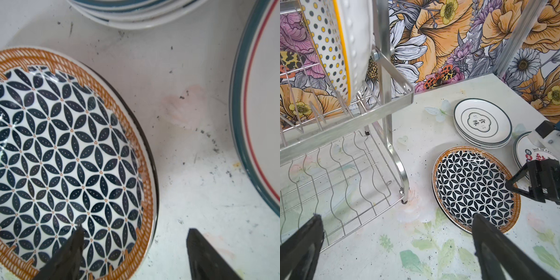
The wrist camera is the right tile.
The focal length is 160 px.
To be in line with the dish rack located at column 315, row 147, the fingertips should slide 5.3 cm to the left.
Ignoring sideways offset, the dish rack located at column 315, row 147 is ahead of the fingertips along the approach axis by 2.8 cm.
